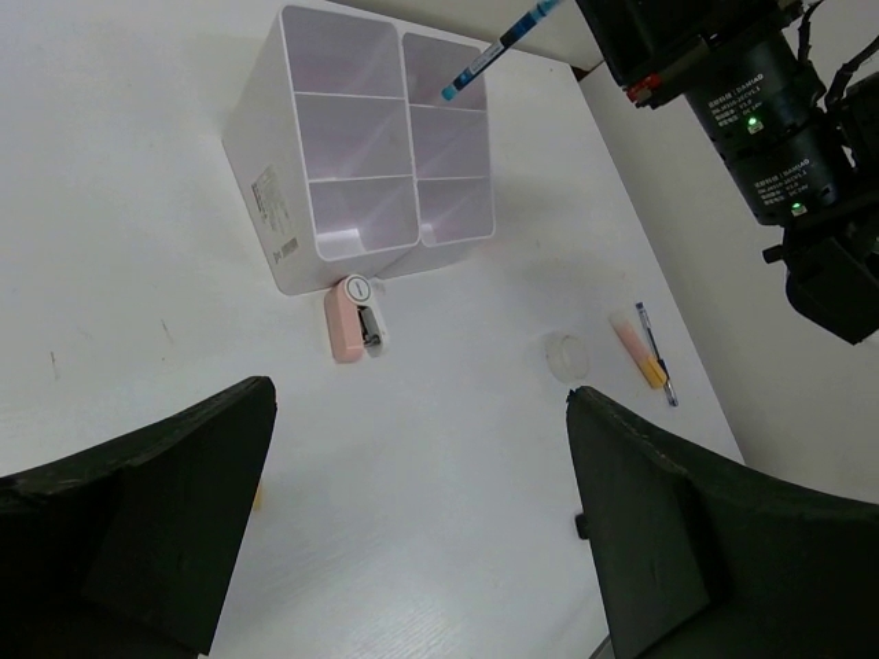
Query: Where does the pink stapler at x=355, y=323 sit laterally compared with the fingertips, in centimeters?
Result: 6 cm to the left, roughly.
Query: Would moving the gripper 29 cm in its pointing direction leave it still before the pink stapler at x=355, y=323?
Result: No
